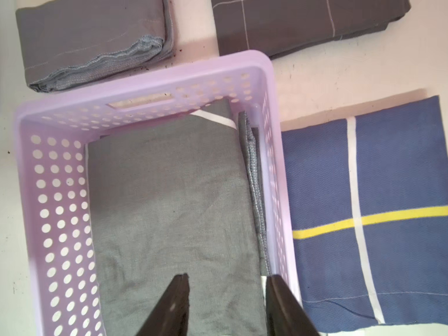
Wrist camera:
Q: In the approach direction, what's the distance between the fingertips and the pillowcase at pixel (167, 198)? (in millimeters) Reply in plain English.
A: The forward offset of the pillowcase at pixel (167, 198) from the gripper's fingertips along the gripper's axis is 126 mm.
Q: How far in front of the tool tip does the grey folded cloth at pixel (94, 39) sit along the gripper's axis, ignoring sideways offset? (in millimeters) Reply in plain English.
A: The gripper's remaining advance to be level with the grey folded cloth at pixel (94, 39) is 227 mm.
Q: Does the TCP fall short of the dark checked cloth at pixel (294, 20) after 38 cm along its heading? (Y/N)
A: N
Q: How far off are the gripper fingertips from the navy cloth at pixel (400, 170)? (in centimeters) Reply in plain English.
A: From the end effector fingertips to the navy cloth at pixel (400, 170) it is 20.7 cm.
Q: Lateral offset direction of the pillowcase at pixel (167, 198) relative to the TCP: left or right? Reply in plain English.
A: In this image, the pillowcase at pixel (167, 198) sits on the gripper's left.
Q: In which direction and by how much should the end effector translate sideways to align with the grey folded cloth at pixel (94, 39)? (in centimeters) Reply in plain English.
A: The TCP must translate sideways to align with the grey folded cloth at pixel (94, 39), by 17.8 cm left.
